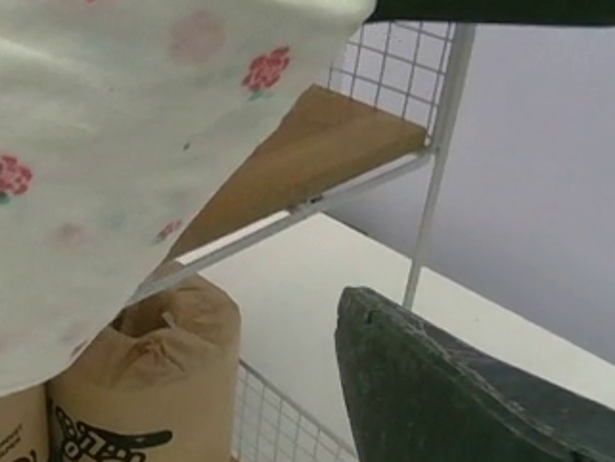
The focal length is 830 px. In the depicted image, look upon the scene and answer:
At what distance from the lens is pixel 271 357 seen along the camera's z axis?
1.948ft

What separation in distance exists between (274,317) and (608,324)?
0.256 metres

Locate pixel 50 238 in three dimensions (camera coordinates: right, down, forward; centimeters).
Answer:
(-4.7, 0.2, 14.8)

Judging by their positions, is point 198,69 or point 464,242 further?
point 464,242

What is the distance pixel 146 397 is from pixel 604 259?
0.422 meters

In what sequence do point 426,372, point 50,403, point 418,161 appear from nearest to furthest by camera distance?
point 426,372
point 418,161
point 50,403

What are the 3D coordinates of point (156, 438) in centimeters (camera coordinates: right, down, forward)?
(-7.2, 9.9, 39.3)

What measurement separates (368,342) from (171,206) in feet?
0.154

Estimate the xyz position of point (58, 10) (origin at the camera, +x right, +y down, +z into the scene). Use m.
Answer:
(-0.036, -0.032, 0.115)

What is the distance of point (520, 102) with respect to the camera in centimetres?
67.9

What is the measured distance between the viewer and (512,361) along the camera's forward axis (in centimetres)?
63.6

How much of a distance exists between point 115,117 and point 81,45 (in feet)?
0.049

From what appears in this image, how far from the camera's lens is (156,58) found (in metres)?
0.125

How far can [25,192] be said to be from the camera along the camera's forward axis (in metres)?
0.138

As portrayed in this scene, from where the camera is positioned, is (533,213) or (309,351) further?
(533,213)

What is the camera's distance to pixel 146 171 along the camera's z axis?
0.145 metres

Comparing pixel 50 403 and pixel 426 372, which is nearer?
pixel 426 372

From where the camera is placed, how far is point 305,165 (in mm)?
299

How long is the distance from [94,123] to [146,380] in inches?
10.42

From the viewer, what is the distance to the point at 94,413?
0.382 m

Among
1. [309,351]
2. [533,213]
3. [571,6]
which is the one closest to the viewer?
[571,6]

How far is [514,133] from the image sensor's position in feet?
2.266

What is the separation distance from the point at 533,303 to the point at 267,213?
0.495 m
